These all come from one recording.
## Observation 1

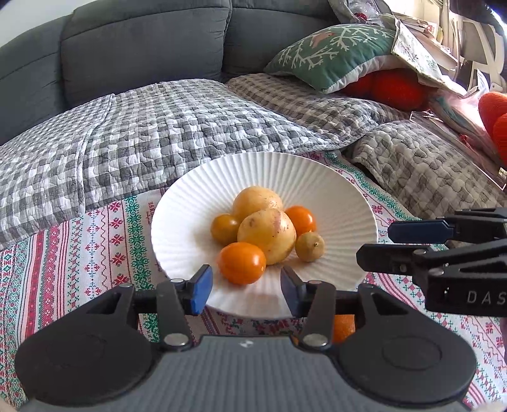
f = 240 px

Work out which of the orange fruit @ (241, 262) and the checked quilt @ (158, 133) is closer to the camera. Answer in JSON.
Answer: {"estimate": "orange fruit"}
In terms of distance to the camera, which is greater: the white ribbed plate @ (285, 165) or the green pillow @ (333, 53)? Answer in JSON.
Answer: {"estimate": "green pillow"}
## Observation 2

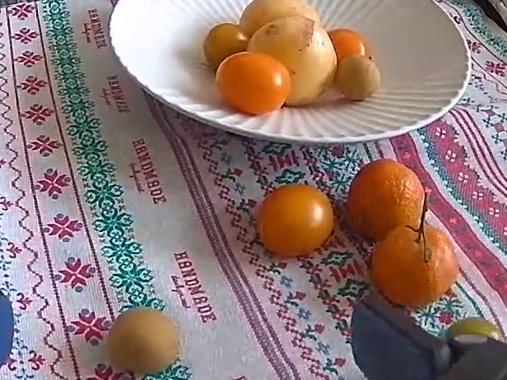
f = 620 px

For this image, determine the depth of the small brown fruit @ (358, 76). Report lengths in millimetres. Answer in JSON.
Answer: {"estimate_mm": 325}
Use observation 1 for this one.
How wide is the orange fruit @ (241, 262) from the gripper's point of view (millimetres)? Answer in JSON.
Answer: {"estimate_mm": 35}
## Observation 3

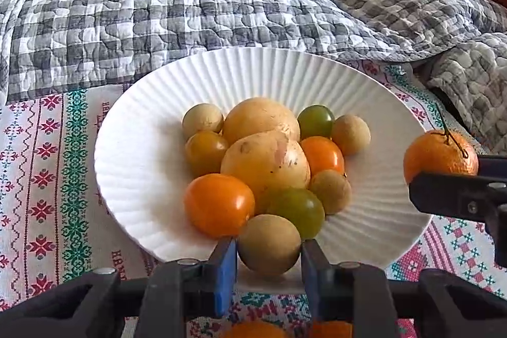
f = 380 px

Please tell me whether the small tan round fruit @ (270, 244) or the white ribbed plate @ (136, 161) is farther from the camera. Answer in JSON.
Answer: {"estimate": "white ribbed plate"}
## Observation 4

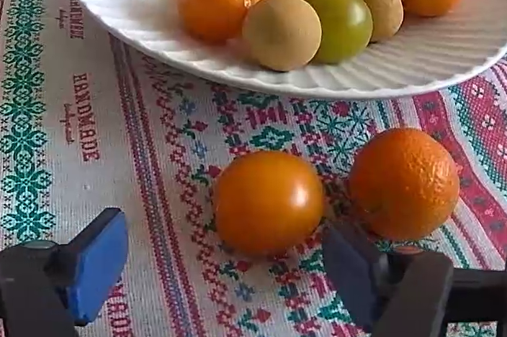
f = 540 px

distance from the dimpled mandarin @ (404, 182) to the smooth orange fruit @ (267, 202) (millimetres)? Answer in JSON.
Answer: {"estimate_mm": 43}
